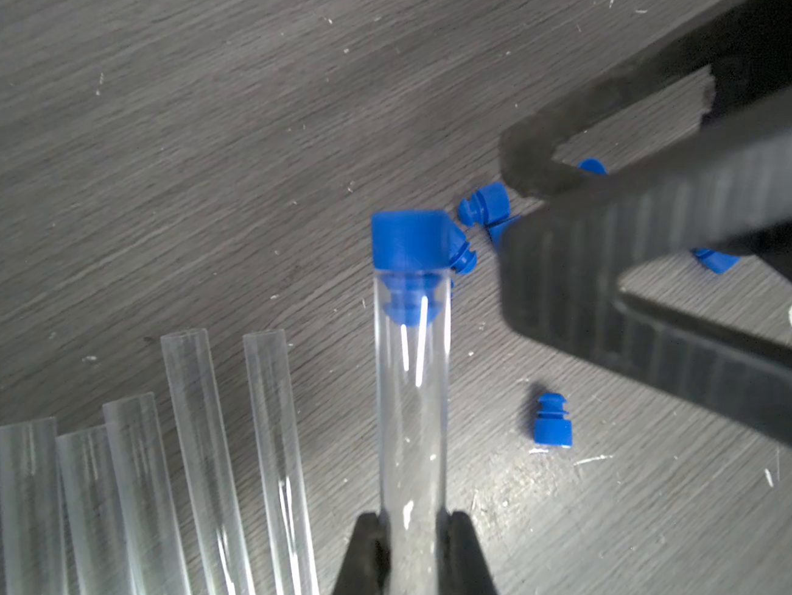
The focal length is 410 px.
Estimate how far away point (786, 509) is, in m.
0.206
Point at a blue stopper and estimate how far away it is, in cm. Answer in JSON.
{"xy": [554, 428], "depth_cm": 17.1}
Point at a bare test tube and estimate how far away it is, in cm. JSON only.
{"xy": [185, 346], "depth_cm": 15.8}
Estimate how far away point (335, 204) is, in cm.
17.6
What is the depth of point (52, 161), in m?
0.156
